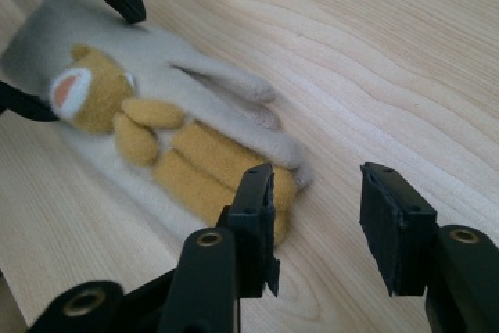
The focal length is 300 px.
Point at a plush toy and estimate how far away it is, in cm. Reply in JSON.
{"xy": [176, 122], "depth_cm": 15.4}
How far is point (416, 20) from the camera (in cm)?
19.6
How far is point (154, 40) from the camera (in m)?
0.178
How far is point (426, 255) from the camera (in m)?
0.073
